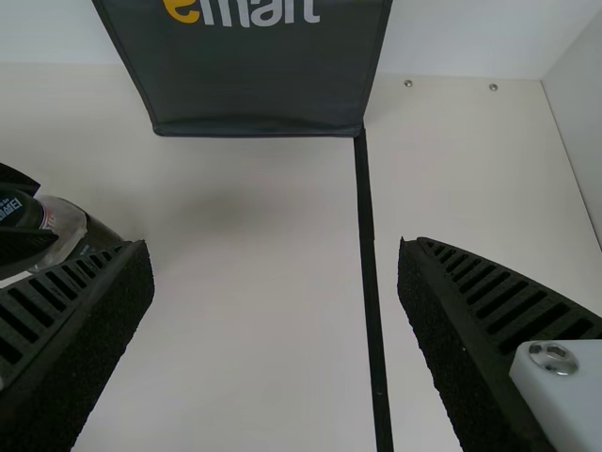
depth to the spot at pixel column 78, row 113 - 21.1 inches.
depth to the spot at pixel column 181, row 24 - 14.3 inches.
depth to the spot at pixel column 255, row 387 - 15.5 inches.
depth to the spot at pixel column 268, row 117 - 19.5 inches.
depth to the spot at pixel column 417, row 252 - 4.1 inches.
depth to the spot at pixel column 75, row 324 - 3.0 inches.
